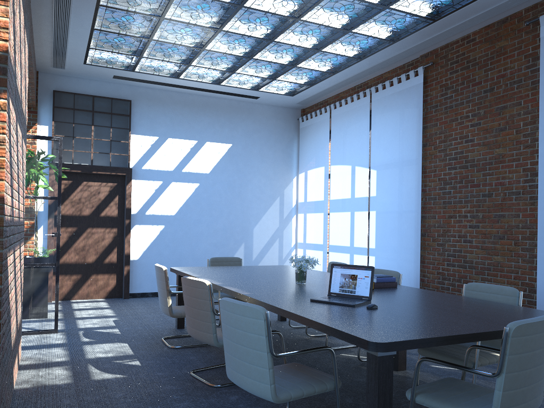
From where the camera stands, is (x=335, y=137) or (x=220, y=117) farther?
(x=220, y=117)

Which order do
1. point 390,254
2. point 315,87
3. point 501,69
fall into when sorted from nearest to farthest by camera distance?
point 501,69
point 390,254
point 315,87

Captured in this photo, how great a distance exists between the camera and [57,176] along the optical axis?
593cm

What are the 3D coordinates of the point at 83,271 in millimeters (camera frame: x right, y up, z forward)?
(-3429, -879, 8546)

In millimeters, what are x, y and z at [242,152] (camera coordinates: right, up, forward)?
(-615, 1472, 9816)

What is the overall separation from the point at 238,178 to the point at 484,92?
16.9 ft

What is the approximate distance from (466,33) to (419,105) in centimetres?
112

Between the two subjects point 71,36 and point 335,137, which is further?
point 335,137

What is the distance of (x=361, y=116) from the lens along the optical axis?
824 cm

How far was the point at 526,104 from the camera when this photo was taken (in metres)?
5.46

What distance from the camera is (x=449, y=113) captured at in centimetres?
652

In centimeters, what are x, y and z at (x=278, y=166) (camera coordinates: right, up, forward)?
(13, 122, 1017)

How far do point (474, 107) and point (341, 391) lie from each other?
13.7 feet

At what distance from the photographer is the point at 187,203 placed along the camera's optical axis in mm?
9312

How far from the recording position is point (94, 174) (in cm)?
863

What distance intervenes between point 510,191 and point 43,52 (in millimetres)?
6946

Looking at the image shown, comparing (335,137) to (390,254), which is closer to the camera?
(390,254)

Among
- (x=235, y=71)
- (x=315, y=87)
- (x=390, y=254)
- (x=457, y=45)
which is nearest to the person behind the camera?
(x=457, y=45)

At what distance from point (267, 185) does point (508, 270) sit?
548 centimetres

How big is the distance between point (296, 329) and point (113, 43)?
16.0 ft

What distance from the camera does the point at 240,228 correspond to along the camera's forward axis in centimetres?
980

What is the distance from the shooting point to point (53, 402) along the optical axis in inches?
143

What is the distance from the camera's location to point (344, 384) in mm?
4179
